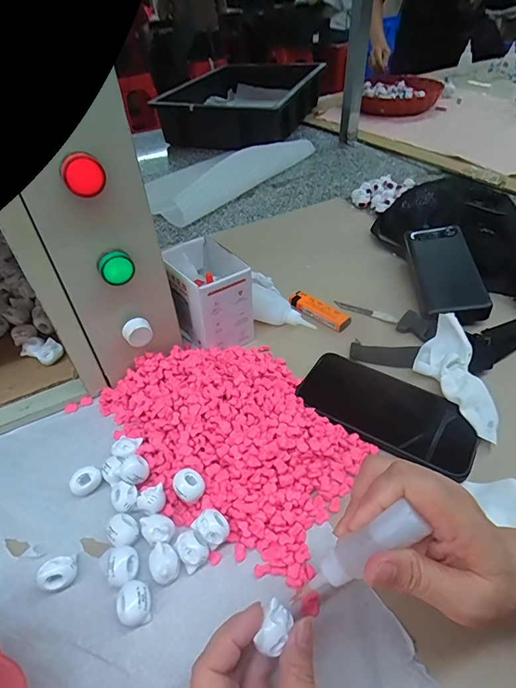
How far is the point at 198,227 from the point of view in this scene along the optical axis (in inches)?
26.89

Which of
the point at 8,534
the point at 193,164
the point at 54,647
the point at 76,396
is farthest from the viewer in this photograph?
the point at 193,164

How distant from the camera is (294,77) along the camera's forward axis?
122.1 centimetres

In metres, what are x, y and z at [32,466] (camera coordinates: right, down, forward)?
(-0.203, 0.110, 0.364)

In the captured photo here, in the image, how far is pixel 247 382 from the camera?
0.379 meters

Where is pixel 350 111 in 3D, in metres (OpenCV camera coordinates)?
(0.208, -0.522, 0.911)

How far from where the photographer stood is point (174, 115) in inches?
36.71

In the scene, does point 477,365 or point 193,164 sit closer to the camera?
point 477,365

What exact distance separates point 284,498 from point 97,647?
0.156 m

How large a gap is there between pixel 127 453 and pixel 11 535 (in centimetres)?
10.3

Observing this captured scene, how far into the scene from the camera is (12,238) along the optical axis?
0.971 feet

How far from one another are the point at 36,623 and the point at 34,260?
25.7 cm

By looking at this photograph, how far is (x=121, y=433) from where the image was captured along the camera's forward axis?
0.385 metres

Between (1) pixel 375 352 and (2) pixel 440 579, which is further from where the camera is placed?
(1) pixel 375 352

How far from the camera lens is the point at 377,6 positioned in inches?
60.46

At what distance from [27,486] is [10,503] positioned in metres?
0.017

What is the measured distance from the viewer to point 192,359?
402 mm

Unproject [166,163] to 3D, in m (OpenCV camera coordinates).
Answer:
(-0.204, -0.405, 0.909)

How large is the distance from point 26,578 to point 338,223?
2.006 feet

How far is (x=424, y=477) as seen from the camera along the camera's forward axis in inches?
8.29

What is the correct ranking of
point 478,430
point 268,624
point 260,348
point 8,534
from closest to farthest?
point 268,624 < point 8,534 < point 478,430 < point 260,348

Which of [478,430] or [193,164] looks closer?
[478,430]

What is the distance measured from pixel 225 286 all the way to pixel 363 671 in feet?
1.038
